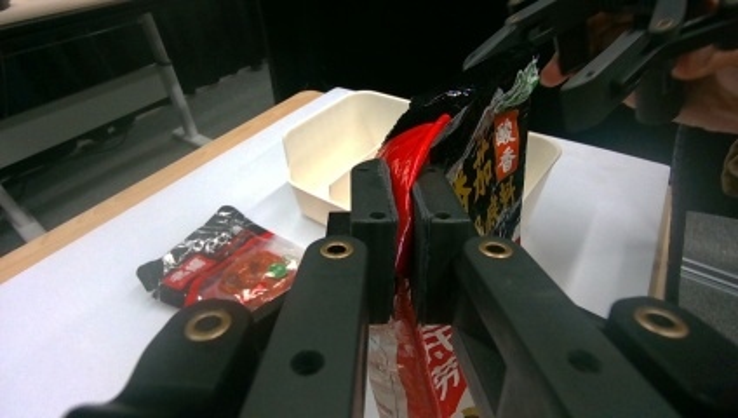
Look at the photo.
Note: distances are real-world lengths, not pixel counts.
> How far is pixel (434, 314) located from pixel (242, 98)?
240.1 cm.
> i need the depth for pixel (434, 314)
8.6 cm.
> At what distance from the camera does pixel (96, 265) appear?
37.4 cm.
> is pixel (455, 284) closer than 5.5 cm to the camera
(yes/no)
No.
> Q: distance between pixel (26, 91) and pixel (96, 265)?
172.2 cm.
